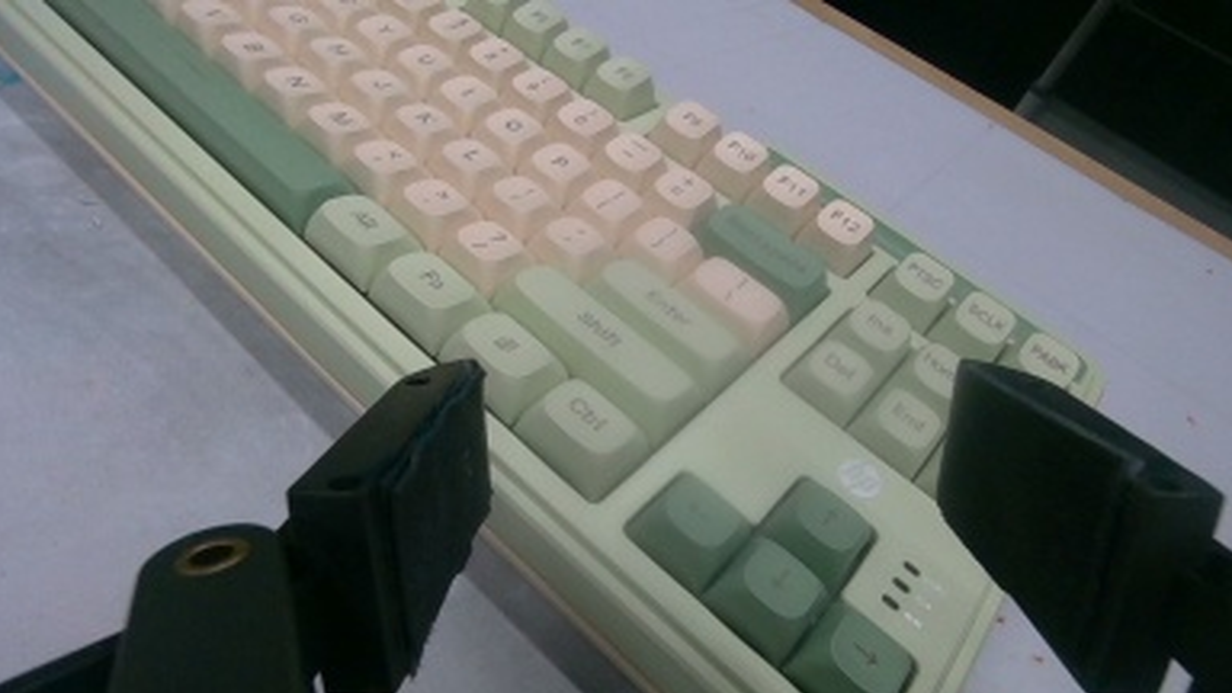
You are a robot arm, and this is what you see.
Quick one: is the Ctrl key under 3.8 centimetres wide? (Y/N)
Y.

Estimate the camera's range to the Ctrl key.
13.8 centimetres.

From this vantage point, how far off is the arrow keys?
12.6 centimetres.

